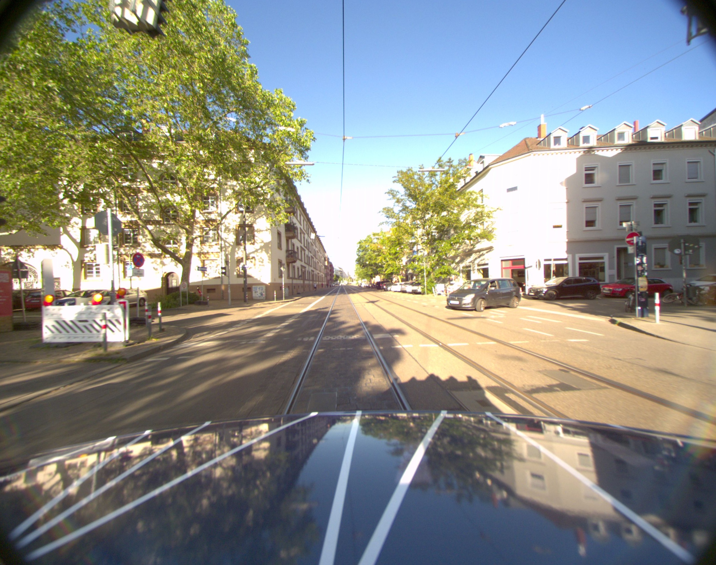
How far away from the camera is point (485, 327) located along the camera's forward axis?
28.1 feet

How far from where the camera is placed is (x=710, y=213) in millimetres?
20610

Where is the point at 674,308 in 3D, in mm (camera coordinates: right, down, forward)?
(15816, 1162, 12639)

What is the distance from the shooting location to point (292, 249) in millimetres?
34458

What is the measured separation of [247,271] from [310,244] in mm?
31100

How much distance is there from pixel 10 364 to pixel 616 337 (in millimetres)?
14927

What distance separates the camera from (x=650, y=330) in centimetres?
741

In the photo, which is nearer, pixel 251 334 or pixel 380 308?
pixel 251 334

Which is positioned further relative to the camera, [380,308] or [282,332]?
[380,308]

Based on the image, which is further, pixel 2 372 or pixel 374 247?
pixel 374 247

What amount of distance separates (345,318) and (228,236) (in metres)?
18.4

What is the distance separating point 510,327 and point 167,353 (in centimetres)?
1053

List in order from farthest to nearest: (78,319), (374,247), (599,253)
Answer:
(374,247)
(599,253)
(78,319)

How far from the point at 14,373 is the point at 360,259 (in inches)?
2107

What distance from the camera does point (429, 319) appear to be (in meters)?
10.9

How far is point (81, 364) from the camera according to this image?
5.50 meters

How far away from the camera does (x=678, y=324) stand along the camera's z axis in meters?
7.87

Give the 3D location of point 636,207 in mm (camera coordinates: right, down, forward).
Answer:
(22954, -6421, 20826)

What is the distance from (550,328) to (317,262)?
6385cm

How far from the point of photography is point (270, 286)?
24.7m

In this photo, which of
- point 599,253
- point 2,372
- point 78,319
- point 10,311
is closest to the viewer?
point 2,372

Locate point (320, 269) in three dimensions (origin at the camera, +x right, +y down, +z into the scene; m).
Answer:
(-11.86, -4.92, 77.53)

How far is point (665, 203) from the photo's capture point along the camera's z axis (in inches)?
817
